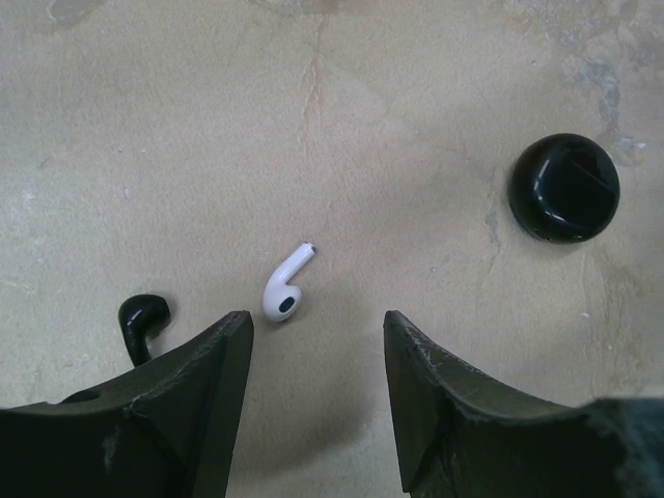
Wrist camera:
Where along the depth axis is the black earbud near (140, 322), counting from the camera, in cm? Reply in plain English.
The black earbud near (140, 322) appears at a camera distance of 13.5 centimeters.
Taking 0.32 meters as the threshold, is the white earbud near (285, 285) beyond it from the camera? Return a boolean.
false
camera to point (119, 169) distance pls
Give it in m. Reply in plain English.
From where the picture was taken, point (119, 169) is about 0.149 meters away.
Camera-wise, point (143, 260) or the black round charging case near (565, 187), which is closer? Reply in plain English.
Comparing how far point (143, 260) and the black round charging case near (565, 187) are from the camera, the nearer is point (143, 260).
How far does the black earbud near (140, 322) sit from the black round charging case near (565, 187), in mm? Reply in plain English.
The direct distance between the black round charging case near (565, 187) and the black earbud near (140, 322) works out to 175 millimeters.
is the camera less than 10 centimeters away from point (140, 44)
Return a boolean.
false
